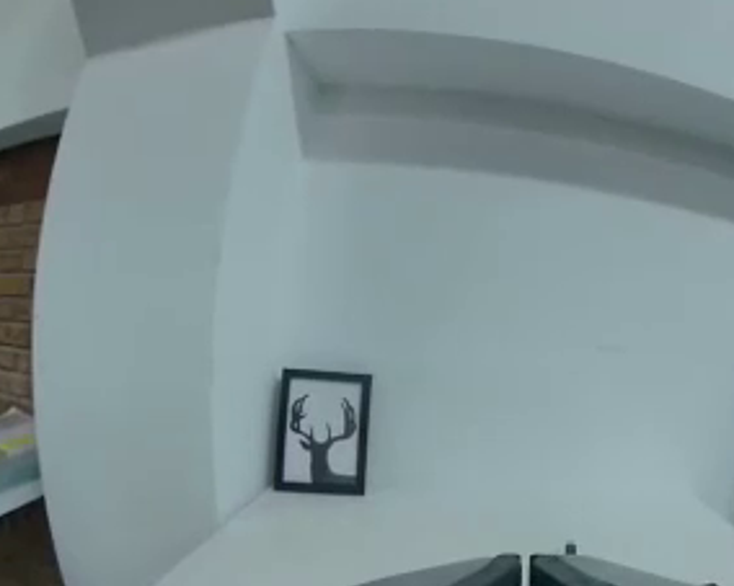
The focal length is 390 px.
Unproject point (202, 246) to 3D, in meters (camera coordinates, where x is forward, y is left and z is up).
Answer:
(0.568, 0.225, 0.065)

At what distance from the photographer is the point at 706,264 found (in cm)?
55.8

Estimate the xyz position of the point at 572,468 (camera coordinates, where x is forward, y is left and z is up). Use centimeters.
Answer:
(57.7, -34.9, -31.4)

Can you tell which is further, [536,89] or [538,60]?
[536,89]

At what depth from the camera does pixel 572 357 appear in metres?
0.603

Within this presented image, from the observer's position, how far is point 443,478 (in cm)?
63.0

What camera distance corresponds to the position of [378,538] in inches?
18.57

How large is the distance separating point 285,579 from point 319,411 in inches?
11.87

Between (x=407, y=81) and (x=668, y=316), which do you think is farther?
(x=407, y=81)

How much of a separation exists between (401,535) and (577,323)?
45.4 cm

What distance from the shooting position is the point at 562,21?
0.515 meters

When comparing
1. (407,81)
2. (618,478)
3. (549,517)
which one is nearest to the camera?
(549,517)

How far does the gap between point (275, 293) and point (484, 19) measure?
54.5cm

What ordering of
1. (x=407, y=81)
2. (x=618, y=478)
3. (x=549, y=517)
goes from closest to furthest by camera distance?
(x=549, y=517), (x=618, y=478), (x=407, y=81)

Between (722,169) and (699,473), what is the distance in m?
0.650

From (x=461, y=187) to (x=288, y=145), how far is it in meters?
0.305

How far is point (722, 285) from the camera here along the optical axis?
544mm

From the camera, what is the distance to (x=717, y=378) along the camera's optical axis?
524mm

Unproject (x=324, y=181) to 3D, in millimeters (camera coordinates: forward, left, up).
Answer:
(744, 81, 200)

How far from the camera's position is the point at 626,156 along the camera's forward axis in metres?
0.622

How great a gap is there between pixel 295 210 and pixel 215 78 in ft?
0.821

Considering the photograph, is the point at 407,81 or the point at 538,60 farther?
the point at 407,81

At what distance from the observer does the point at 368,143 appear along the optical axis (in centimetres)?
73.5
